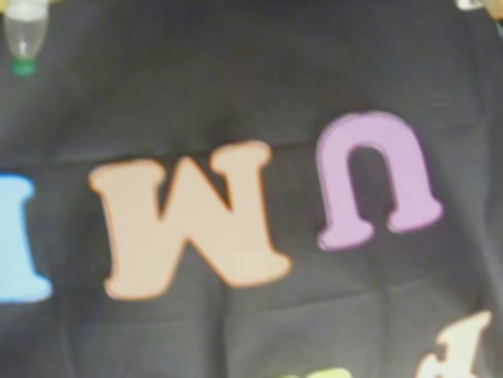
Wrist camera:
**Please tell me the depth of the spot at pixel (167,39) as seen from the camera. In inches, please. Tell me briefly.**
Estimated at 31.7in.

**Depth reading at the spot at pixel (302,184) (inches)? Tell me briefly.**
Maybe 34.2in.

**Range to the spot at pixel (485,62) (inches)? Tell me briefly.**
Around 35.8in.

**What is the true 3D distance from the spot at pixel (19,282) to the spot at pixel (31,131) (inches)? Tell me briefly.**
Estimated: 14.8in.

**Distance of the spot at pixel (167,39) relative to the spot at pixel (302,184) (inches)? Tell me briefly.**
I get 17.4in.

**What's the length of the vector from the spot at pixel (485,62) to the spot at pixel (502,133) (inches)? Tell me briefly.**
They're about 8.1in apart.

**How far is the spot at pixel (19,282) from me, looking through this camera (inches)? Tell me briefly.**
Around 31.2in.

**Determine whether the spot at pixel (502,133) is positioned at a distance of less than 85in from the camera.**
yes

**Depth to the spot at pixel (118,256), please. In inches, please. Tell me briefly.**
I'd estimate 32.4in.

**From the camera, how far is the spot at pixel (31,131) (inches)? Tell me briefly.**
The camera is 30.6in from the spot at pixel (31,131).

